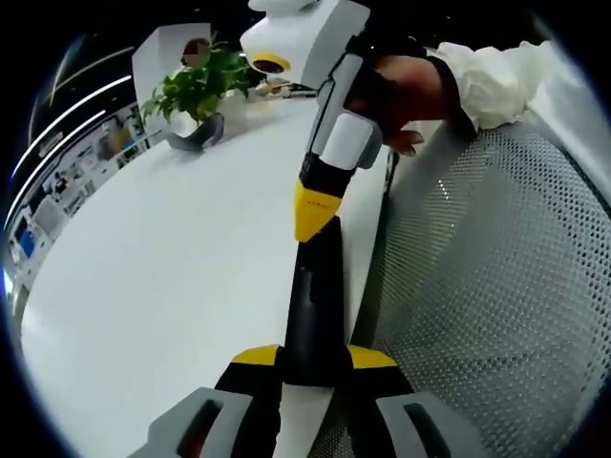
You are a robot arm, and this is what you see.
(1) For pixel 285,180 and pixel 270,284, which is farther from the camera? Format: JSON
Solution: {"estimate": "pixel 285,180"}
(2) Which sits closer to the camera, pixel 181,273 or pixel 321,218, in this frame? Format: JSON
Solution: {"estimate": "pixel 321,218"}
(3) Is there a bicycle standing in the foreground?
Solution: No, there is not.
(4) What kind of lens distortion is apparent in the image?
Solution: Wide-angle, fisheye distortion
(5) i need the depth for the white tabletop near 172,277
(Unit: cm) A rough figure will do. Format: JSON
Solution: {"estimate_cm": 16}
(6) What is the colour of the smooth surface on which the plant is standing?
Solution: White
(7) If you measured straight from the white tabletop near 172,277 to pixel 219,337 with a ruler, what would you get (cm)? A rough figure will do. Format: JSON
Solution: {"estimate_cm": 9}
